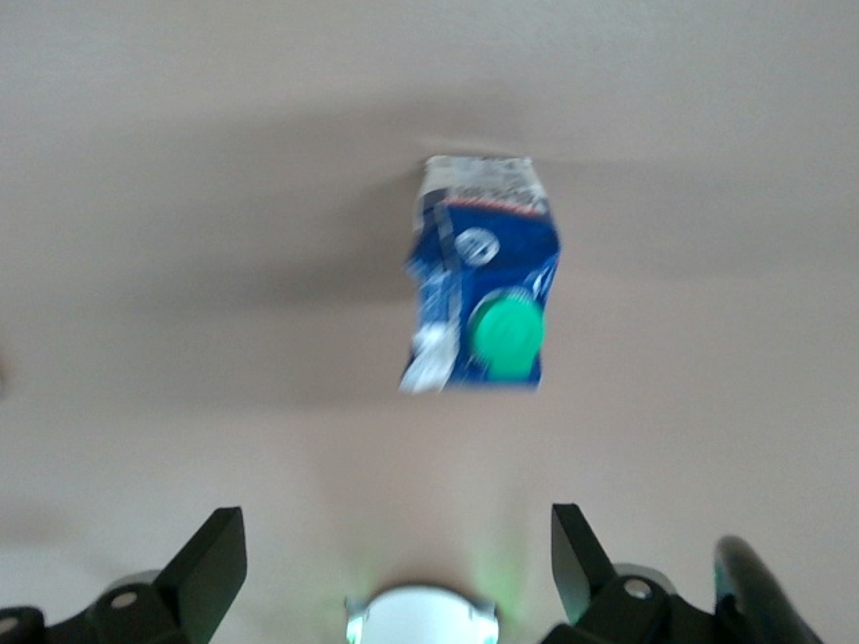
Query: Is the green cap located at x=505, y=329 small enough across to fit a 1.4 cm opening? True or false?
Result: false
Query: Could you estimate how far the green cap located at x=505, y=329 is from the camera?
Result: 22.8 cm
